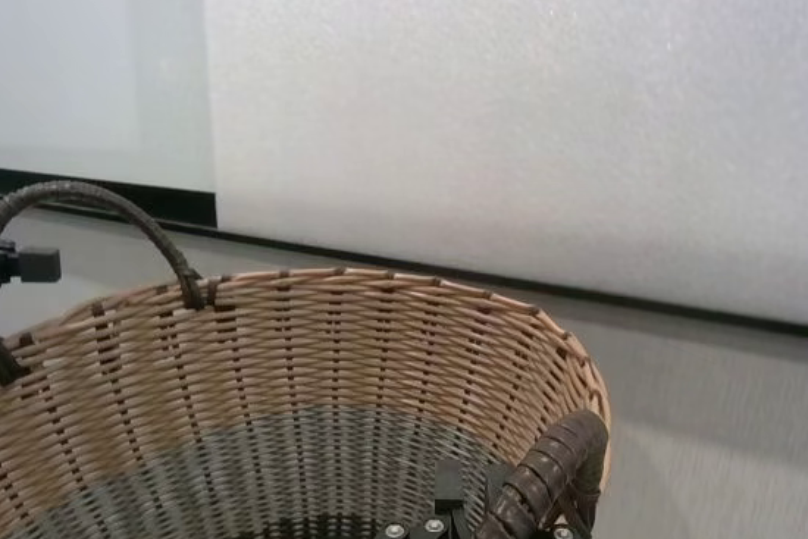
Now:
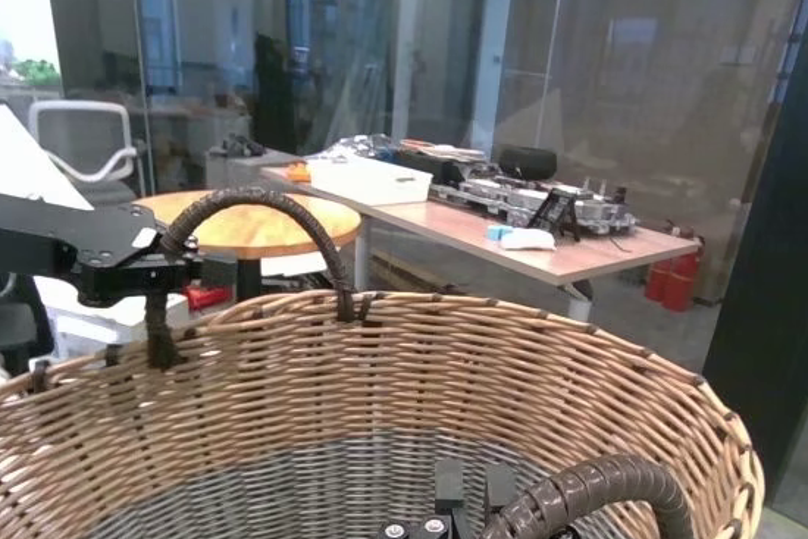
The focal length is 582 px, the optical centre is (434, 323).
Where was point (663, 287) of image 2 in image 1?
hidden
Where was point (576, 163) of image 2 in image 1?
hidden
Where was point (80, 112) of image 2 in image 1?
out of view
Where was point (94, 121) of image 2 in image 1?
out of view
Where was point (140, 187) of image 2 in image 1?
out of view
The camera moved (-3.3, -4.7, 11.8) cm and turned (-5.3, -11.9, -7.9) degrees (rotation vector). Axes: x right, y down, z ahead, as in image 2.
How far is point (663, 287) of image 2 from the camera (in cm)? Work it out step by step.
Same point in image 1: hidden, so can't triangulate
Depth by eye ≈ 187.4 cm
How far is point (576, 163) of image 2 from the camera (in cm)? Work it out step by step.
Same point in image 1: hidden, so can't triangulate
Depth by eye ≈ 203.5 cm
